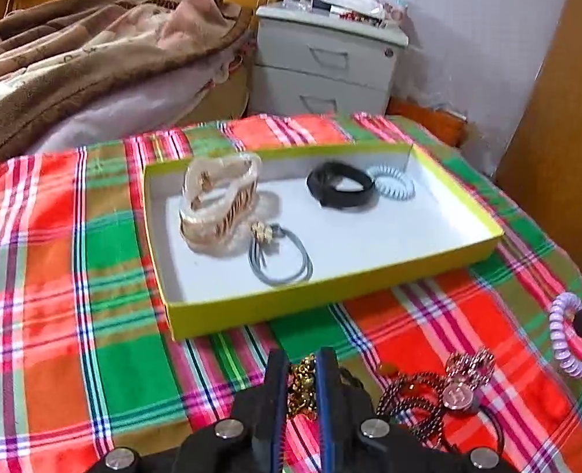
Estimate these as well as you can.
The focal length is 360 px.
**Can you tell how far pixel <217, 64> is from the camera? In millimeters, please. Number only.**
770

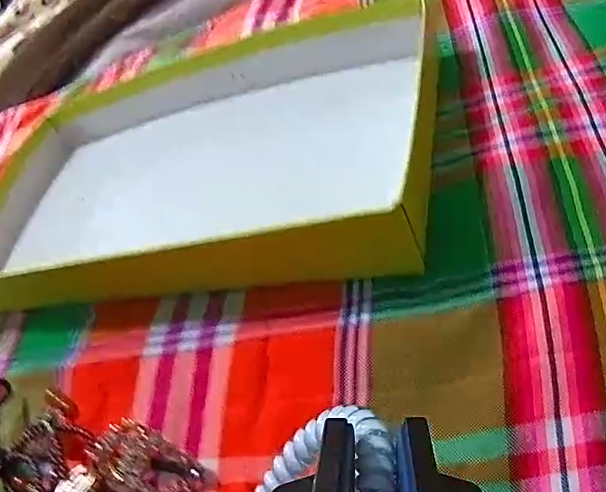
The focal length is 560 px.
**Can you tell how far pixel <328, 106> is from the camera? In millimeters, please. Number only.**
275

